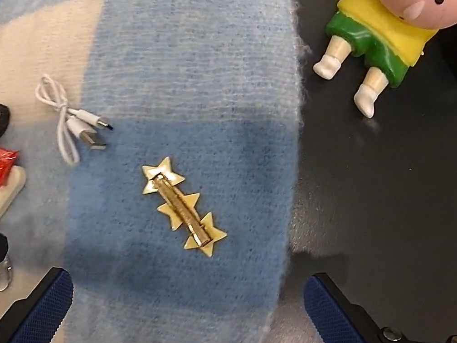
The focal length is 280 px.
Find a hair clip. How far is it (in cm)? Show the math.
Position in the image: (179, 205)
Opposite edges: (150, 166), (213, 248)
Apparent span = sqrt((213 - 150)^2 + (248 - 166)^2) = 103 px
True span: about 5.6 cm
Distance = focal length * true span / apparent span = 280 * 5.6 / 103 = 15.2 cm
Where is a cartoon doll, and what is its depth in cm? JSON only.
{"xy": [396, 17], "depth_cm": 9.8}
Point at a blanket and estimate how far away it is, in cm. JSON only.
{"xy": [159, 15], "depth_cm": 15.3}
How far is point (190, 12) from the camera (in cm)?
14.9
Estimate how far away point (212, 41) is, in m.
0.147
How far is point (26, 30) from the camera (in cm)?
17.1
